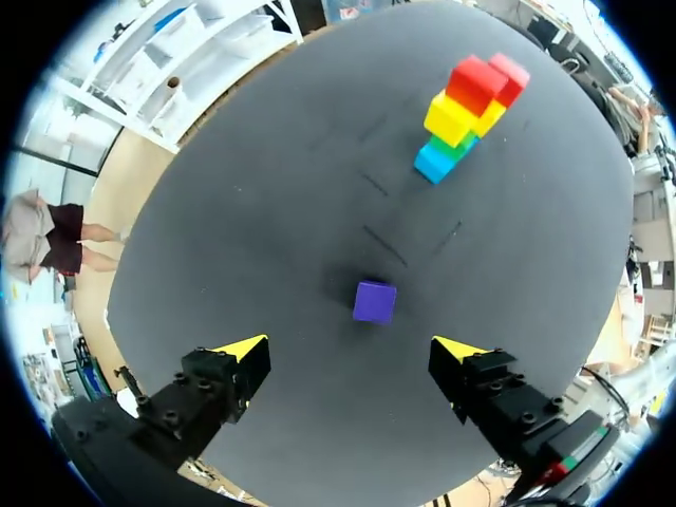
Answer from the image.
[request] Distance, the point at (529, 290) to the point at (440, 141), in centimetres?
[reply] 18.5 cm
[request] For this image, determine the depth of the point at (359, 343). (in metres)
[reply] 0.199 m
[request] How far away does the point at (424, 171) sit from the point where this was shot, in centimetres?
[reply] 19.4 cm
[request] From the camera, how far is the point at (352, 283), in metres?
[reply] 0.203 m
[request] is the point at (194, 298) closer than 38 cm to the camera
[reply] yes
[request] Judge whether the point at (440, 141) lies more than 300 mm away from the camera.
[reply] no
